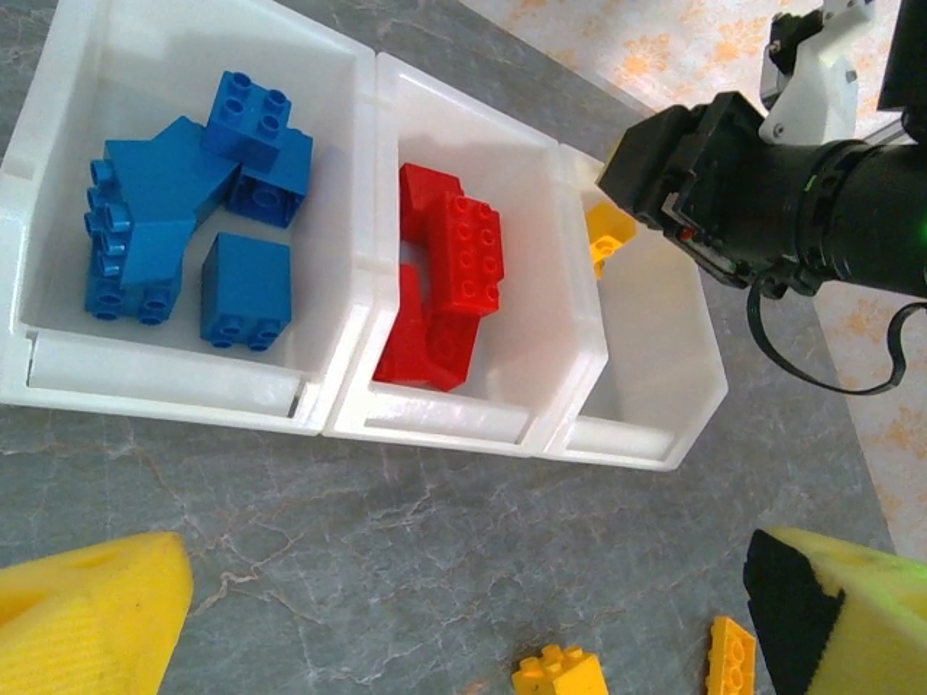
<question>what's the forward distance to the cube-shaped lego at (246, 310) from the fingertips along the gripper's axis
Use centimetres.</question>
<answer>15.0</answer>
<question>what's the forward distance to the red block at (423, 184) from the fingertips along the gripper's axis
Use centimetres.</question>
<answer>26.4</answer>
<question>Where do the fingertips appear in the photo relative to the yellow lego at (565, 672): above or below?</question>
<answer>Above</answer>
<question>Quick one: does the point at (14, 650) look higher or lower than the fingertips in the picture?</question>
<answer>Lower</answer>
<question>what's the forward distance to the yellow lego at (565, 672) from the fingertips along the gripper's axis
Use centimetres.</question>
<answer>10.5</answer>
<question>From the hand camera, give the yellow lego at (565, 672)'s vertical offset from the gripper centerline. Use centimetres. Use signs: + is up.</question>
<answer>-18.1</answer>
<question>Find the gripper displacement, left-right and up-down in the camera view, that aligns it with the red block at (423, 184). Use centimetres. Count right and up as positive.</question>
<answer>-2.4, 1.5</answer>
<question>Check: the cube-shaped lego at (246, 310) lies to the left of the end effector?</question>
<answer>Yes</answer>
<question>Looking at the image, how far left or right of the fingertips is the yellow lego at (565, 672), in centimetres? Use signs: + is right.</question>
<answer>4.9</answer>
